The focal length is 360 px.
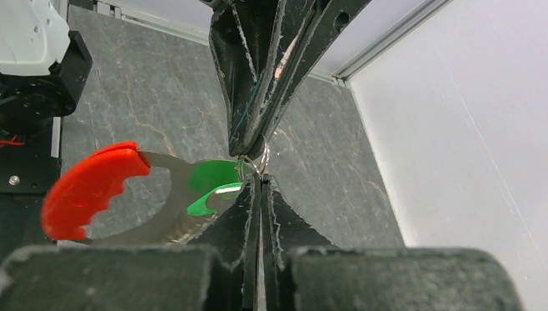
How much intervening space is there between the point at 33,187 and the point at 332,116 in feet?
2.115

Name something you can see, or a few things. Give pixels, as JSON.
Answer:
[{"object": "keyring", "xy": [262, 158]}]

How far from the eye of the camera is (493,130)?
2.441 ft

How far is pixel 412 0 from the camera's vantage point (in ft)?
2.720

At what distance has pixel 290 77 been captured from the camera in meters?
0.168

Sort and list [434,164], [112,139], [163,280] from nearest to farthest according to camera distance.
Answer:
[163,280]
[112,139]
[434,164]

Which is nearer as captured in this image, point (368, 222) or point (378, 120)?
point (368, 222)

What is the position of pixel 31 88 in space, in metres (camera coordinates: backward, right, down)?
(-0.343, -0.238, -0.065)

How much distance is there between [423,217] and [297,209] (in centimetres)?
34.6

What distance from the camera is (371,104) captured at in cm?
97.3

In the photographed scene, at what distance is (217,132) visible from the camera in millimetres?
633

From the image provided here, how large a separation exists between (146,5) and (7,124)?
38.9 cm

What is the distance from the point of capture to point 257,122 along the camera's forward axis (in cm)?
16.6

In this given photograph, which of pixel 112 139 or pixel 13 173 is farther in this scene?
pixel 112 139

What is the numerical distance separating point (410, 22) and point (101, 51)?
70.9 cm

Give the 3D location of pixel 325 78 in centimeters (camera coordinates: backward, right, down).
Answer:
(-96.7, 13.8, -20.7)

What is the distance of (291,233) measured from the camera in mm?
86

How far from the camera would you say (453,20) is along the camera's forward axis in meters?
0.818
